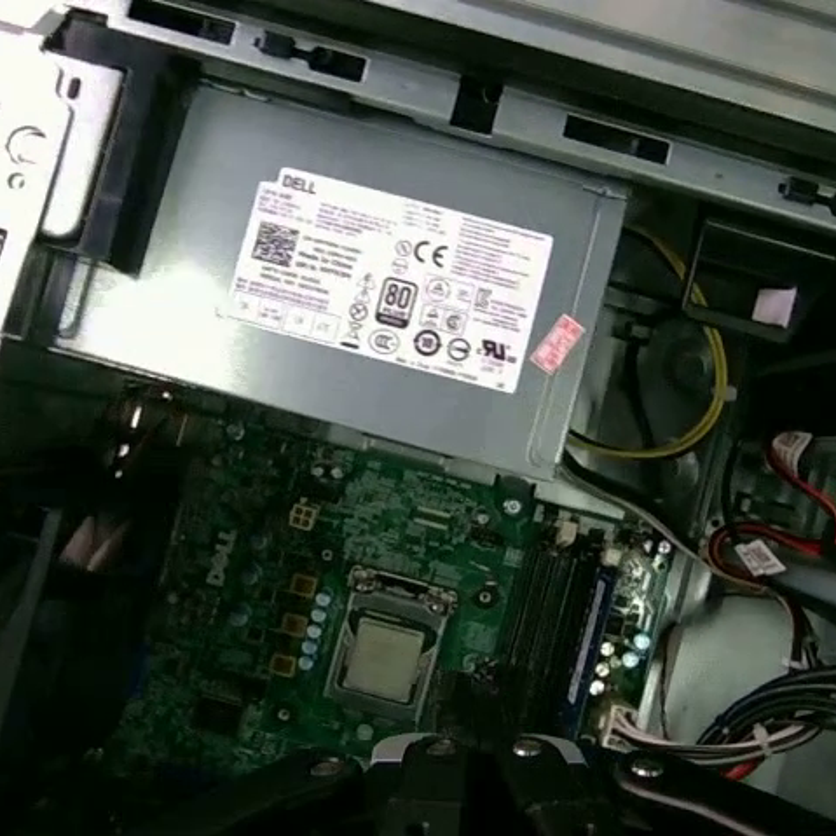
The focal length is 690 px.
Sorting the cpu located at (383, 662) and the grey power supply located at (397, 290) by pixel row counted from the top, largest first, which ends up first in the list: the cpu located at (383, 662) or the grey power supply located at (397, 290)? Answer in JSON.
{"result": "the cpu"}
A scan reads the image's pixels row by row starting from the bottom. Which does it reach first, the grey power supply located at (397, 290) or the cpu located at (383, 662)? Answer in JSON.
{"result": "the cpu"}
